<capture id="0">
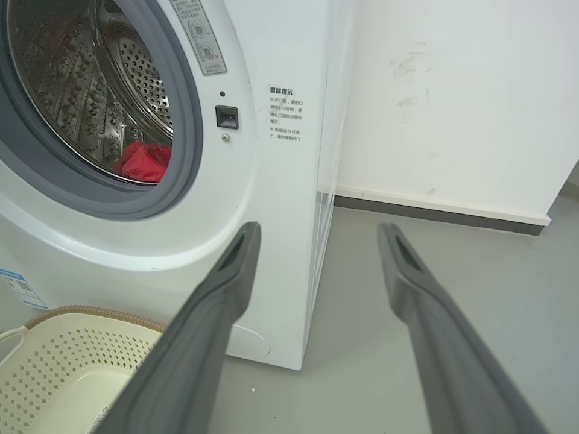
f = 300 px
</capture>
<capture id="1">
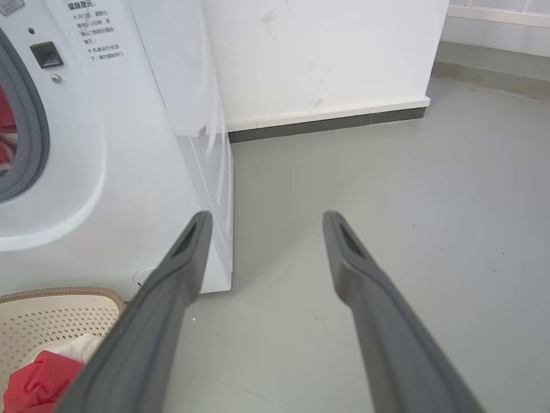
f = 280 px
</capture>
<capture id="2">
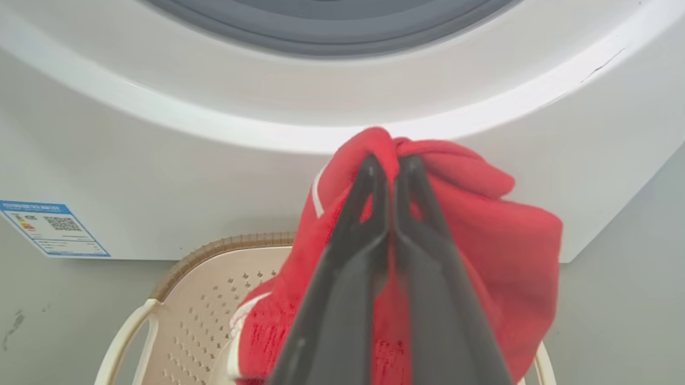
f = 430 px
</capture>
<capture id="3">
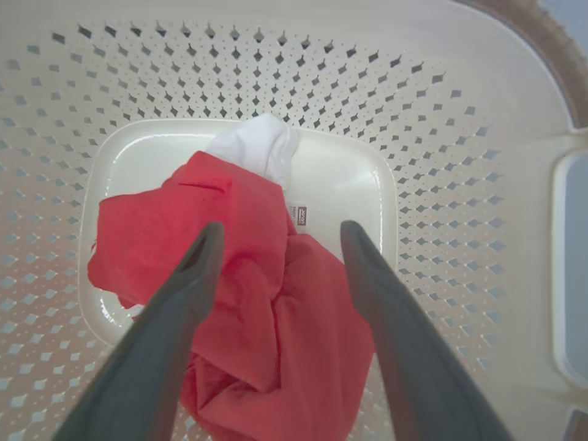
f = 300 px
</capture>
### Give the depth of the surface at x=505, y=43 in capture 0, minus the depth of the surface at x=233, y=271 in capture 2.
238 millimeters

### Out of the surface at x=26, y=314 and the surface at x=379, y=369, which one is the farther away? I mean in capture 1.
the surface at x=26, y=314

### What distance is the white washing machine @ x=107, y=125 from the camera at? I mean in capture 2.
~329 millimeters

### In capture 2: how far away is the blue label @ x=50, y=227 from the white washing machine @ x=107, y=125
~190 millimeters

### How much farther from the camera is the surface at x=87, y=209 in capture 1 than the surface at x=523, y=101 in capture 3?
231 millimeters

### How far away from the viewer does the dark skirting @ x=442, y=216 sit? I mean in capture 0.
~935 millimeters

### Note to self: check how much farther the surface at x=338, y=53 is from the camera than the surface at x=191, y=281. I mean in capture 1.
~738 millimeters

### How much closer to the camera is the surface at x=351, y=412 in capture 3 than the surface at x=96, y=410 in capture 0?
351 millimeters

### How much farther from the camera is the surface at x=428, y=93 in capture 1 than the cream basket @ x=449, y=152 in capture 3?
931 millimeters

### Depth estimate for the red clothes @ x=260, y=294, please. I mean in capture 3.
~153 millimeters

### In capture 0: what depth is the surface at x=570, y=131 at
~708 millimeters

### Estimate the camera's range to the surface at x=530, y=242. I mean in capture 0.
~865 millimeters

